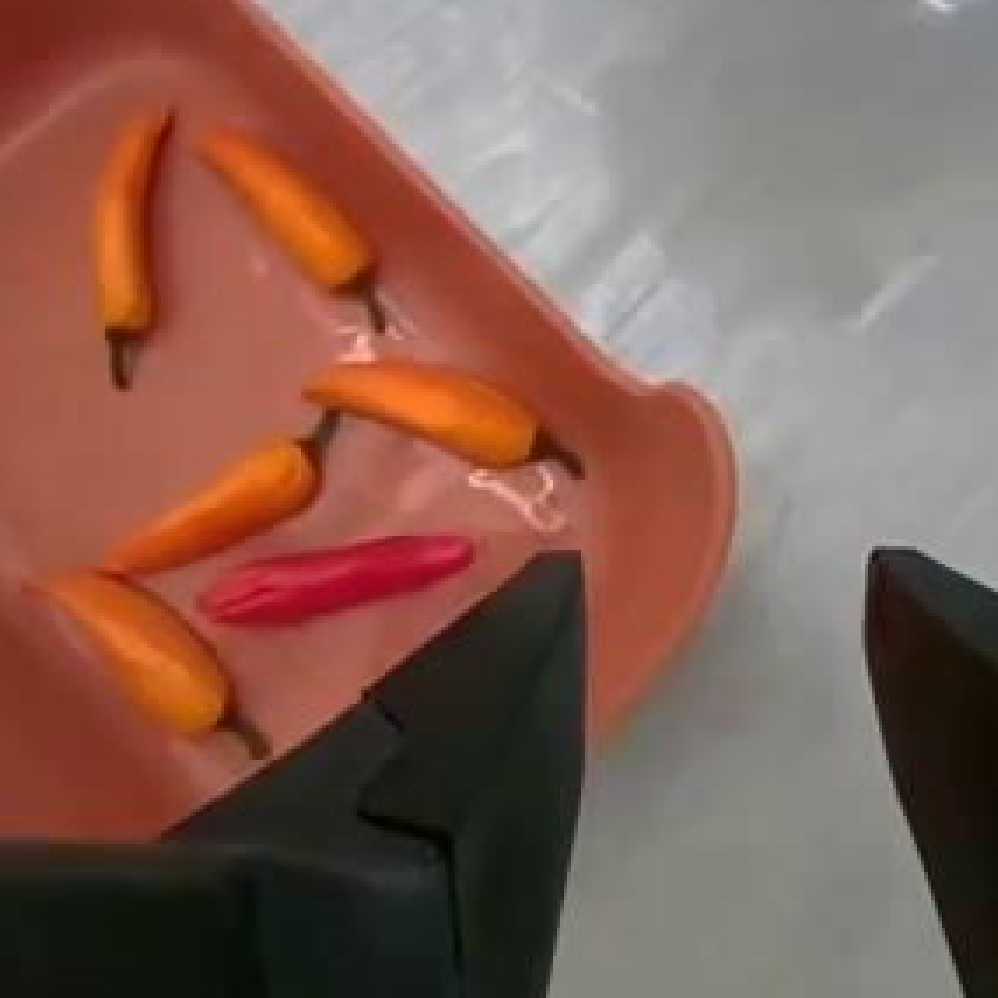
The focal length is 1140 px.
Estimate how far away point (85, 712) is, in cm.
24.4
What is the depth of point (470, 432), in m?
0.248
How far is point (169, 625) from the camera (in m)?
0.247
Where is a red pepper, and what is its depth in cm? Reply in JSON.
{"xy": [278, 590], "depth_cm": 24.7}
